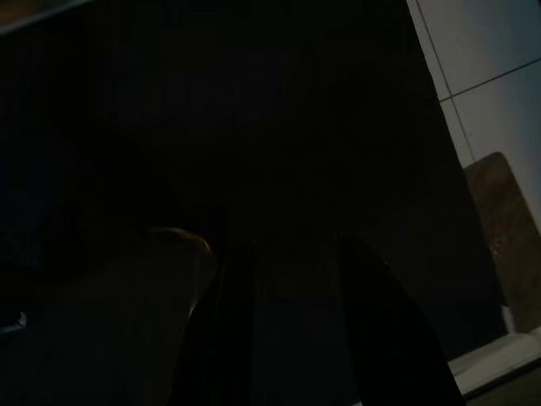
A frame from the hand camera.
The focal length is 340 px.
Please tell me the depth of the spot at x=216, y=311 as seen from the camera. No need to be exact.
7 cm
